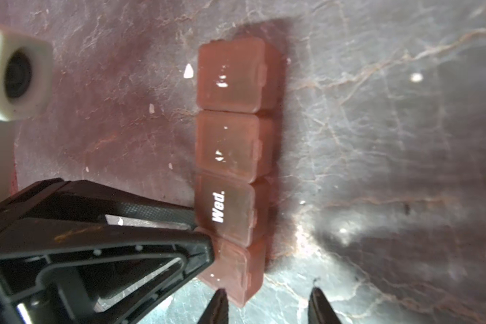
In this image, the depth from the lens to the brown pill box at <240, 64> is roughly 10.4 cm.
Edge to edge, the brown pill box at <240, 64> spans 4.0 cm.
